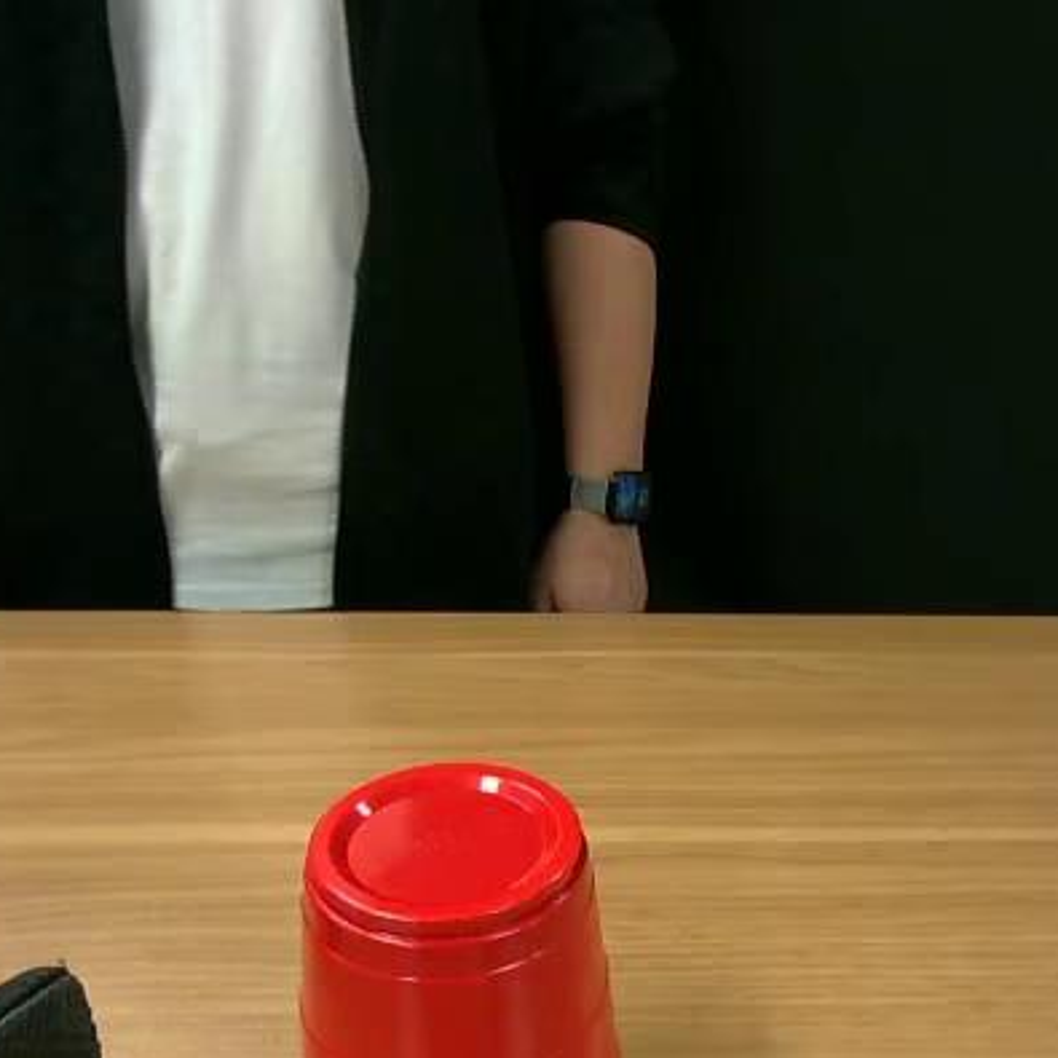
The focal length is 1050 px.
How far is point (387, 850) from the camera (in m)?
0.231
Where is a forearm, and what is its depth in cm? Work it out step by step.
Position in the image: (601, 274)
Edge pixels: (601, 226), (601, 475)
Span in the image = 475 - 226 = 249 px
Actual span ≈ 15.7 cm
Distance = focal length * actual span / span in the image = 1050 * 15.7 / 249 = 66.2 cm
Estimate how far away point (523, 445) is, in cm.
67.6
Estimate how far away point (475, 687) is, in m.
0.551
